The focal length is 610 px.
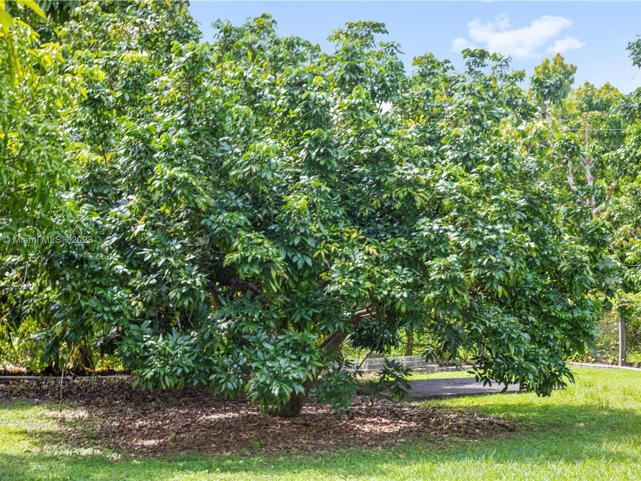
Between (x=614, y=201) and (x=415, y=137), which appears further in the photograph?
(x=614, y=201)

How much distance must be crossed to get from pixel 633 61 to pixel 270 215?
12007 millimetres

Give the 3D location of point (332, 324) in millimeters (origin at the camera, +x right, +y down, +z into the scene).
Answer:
(131, 917, 6636)

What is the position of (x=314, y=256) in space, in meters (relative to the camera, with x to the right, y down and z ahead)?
(-0.06, 0.16, 6.28)

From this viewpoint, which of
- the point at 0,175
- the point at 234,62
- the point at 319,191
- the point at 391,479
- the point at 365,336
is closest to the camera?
the point at 0,175

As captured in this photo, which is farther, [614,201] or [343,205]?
[614,201]

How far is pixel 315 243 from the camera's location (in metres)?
6.42

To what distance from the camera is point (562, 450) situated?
22.1 feet

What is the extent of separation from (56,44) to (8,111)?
112 cm

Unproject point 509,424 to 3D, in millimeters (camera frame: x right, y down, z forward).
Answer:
(2719, 2650, 8778)

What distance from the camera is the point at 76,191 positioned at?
21.6ft

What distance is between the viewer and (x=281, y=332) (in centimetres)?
756

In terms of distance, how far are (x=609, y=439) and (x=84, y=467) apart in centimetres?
606

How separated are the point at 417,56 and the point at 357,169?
3.33 metres

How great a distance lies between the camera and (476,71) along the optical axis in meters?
9.29

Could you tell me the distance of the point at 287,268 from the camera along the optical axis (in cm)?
646

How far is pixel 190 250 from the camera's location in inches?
266

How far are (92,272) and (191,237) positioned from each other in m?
1.14

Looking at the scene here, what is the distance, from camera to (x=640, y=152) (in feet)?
35.6

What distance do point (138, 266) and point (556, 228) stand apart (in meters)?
5.17

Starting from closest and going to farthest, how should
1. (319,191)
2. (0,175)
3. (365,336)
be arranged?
1. (0,175)
2. (319,191)
3. (365,336)

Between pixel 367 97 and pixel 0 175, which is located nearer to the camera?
pixel 0 175

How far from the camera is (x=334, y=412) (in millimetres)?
9560
